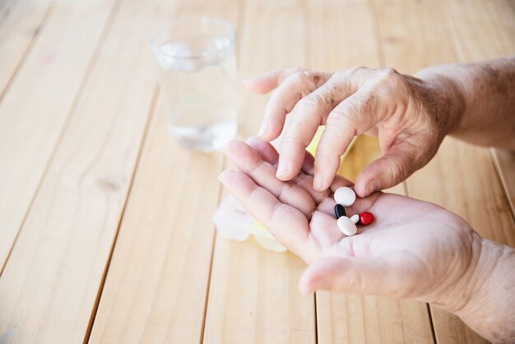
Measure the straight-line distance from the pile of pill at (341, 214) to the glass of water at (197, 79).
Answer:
0.192 m
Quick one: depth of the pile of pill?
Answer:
0.470 m
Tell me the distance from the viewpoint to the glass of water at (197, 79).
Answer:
0.602 m
